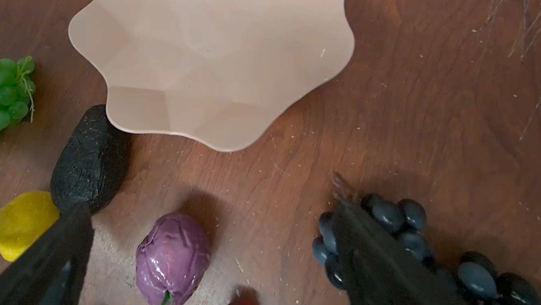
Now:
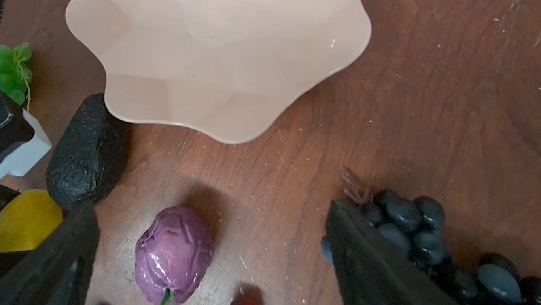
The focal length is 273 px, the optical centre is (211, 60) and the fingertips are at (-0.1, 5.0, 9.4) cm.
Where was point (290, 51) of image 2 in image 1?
[281, 62]
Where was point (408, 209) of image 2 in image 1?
[392, 211]
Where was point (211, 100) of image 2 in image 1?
[207, 110]
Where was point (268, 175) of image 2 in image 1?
[262, 181]
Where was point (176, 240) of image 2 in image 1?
[174, 245]
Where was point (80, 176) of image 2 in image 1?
[83, 185]
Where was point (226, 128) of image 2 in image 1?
[221, 137]
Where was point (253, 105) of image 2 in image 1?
[247, 114]
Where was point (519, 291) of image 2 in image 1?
[495, 287]
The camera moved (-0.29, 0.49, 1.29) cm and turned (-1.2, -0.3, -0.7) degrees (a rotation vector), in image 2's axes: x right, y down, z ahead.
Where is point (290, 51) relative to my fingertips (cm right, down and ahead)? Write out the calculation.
Match in image 1: (281, 62)
Lens distortion: small
Corrected for the turn = (281, 62) rotated by (1.2, 0.3, 0.7) degrees = (283, 57)
Shift in x = 283 - 290 = -7 px, too small to triangulate
Depth: about 22.7 cm
Right of the camera = (x - centre x) * depth / focal length = (290 - 211) * 22.7 / 273 = 6.6 cm
Down from the camera = (y - centre y) * depth / focal length = (51 - 60) * 22.7 / 273 = -0.7 cm
From the fingertips = (right, down, depth) - fingertips = (6.6, -0.7, 22.7) - (-0.1, 5.0, 9.4) = (6.7, -5.7, 13.3) cm
Between the fingers? no
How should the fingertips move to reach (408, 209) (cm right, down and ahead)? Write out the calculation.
Match in image 1: (392, 211)
Lens distortion: small
Corrected for the turn = (392, 211) rotated by (1.2, 0.3, 0.7) degrees = (390, 206)
Shift in x = 390 - 408 = -18 px
Pixels from centre = 390 - 211 = 179 px
Depth = (focal length * move right - pixels from centre * move ahead) / shift = (273 * (-0.29) - 179 * 1.29) / (-18) = (-79.17 - 230.91) / (-18) = -310.08 / (-18) = 17.2 cm
Right of the camera: about 12.5 cm
Down from the camera: about 8.8 cm
From the fingertips = (right, down, depth) - fingertips = (12.5, 8.8, 17.2) - (-0.1, 5.0, 9.4) = (12.6, 3.8, 7.8) cm
Between the fingers? no
